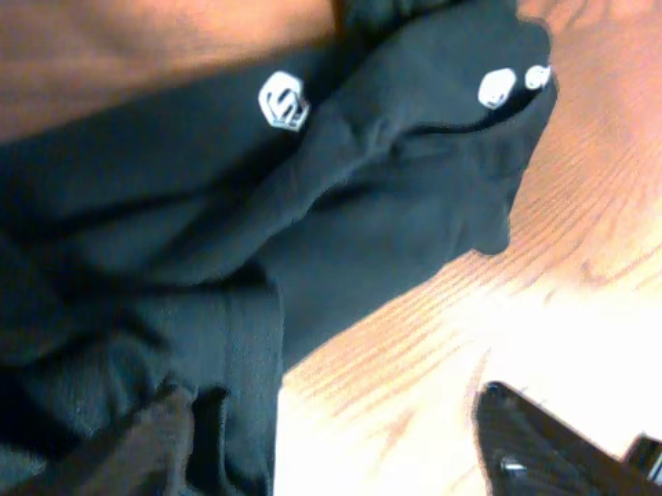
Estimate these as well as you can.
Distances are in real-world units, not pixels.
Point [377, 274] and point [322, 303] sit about 2.8 centimeters from each other.
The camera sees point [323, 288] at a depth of 17.8 centimeters.
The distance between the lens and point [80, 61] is 15.8 centimeters.
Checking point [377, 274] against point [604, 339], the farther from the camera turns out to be point [604, 339].
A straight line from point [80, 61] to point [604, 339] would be 42.6 centimeters long.
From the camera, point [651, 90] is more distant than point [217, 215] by 27.9 centimeters.
